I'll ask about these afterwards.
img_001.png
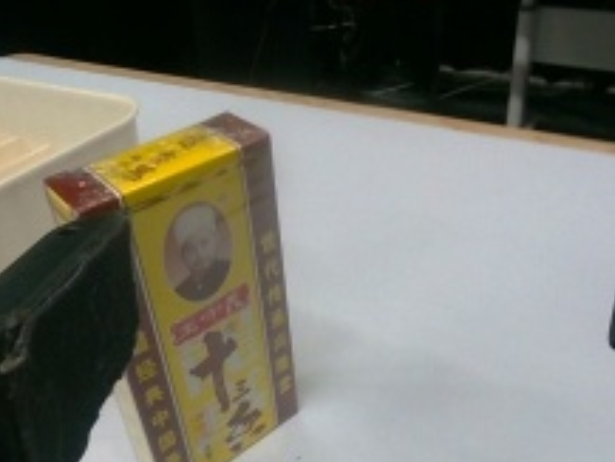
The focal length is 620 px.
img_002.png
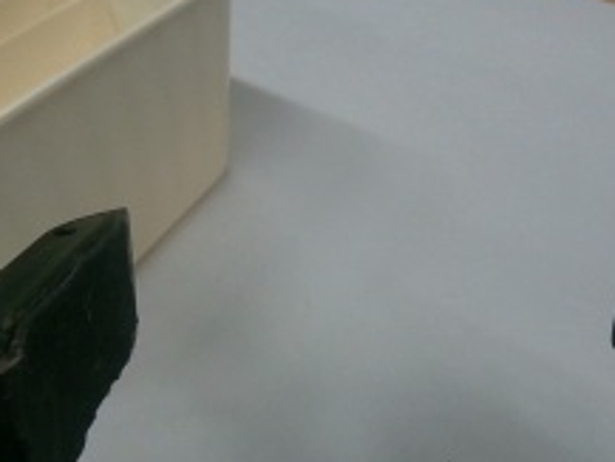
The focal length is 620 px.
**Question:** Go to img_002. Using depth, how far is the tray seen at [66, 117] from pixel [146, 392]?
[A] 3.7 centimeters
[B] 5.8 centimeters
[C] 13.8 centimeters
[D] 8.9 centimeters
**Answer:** D

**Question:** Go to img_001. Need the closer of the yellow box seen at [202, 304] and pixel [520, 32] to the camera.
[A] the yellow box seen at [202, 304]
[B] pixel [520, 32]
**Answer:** A

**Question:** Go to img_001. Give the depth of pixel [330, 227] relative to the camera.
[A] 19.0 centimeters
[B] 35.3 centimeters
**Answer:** B

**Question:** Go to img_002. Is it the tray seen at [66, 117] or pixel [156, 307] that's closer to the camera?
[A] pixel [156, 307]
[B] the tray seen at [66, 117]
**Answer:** B

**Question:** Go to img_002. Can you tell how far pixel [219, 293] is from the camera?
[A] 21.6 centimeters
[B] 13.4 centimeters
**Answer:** A

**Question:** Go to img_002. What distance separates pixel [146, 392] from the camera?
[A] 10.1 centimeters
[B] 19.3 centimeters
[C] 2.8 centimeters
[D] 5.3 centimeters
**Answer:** B

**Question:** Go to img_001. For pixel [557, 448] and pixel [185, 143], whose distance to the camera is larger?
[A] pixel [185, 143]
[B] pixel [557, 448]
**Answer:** B

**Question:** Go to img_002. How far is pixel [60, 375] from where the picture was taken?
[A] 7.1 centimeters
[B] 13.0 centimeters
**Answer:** A

